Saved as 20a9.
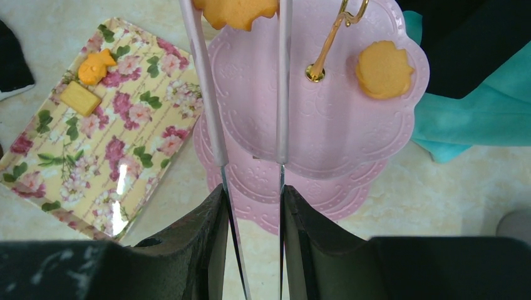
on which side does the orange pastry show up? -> left
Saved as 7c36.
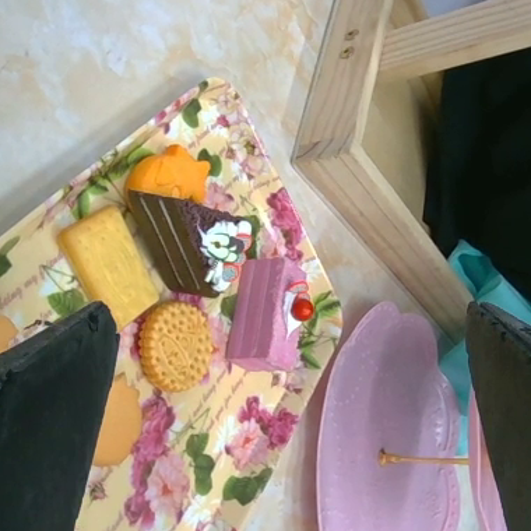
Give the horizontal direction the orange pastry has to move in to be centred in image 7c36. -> right
